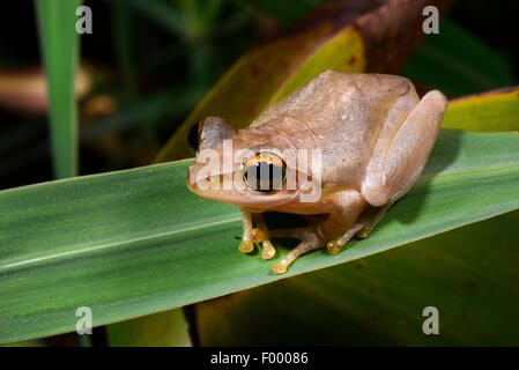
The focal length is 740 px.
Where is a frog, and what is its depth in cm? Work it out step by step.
Pixel: (347, 170)
Endpoints: (199, 195), (446, 105)
Size in the image = √((446 − 199)² + (195 − 105)²) = 263 px
Actual size ≈ 3.1 cm
Distance from the camera = focal length × actual size / size in the image = 740 × 3.1 / 263 = 8.7 cm
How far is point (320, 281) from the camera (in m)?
0.09
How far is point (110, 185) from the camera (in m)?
0.08
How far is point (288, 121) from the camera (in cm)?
8.8
